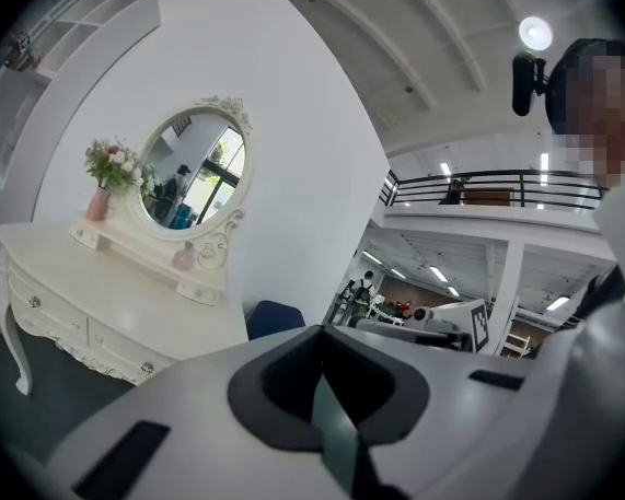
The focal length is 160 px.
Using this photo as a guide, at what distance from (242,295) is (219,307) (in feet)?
0.544

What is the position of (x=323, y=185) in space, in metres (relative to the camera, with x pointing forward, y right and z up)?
(0.912, 0.062, 0.373)

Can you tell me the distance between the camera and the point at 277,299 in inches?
35.31

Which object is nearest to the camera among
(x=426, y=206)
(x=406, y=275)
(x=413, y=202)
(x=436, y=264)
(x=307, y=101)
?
(x=307, y=101)

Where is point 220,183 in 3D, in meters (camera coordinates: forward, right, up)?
(0.681, -0.428, 0.309)

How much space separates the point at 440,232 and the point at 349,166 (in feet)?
9.105

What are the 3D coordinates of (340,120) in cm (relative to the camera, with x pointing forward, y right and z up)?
(88.6, 17.9, 82.8)

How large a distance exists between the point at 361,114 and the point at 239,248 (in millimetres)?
1217

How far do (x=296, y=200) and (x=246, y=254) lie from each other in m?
0.373

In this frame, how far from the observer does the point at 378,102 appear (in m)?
3.685

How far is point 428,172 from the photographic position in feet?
16.100

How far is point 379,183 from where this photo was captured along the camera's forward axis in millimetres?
1142

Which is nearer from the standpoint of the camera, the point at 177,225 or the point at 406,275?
the point at 177,225

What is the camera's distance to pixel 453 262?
3.679 m

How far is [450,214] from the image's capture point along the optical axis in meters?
2.498

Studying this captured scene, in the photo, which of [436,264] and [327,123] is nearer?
[327,123]

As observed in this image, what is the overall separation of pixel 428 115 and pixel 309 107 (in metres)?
5.273

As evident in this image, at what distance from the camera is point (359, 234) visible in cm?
111.9

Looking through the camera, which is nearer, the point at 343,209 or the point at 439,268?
the point at 343,209

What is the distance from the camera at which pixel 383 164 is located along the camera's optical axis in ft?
3.733

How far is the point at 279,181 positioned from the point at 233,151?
0.267 meters

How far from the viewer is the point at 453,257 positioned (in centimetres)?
348.7

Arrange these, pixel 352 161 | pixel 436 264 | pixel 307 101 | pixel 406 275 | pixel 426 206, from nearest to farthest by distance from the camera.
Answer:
pixel 307 101 < pixel 352 161 < pixel 426 206 < pixel 436 264 < pixel 406 275
